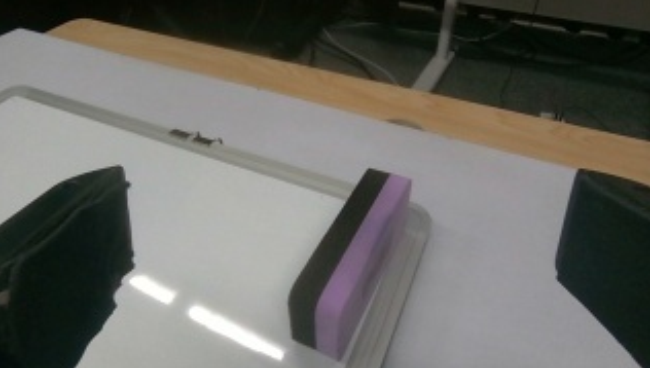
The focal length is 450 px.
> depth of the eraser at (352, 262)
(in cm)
Around 23.3 cm
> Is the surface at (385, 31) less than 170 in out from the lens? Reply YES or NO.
YES
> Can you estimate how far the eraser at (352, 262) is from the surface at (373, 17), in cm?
Around 198.8 cm
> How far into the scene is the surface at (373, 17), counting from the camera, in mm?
Around 2037 mm
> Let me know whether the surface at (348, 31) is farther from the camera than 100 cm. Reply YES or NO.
YES
